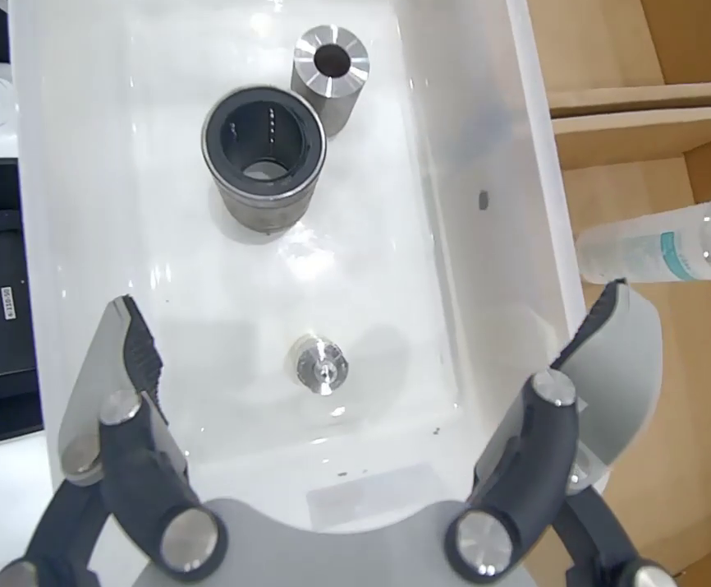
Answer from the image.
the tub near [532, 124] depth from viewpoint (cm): 15.4
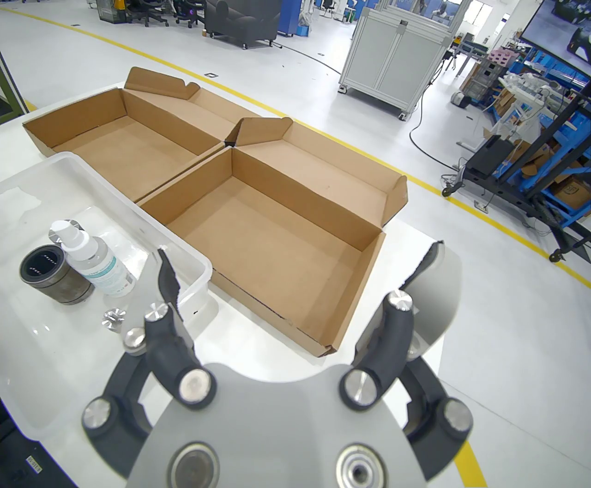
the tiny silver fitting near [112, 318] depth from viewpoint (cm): 25.7
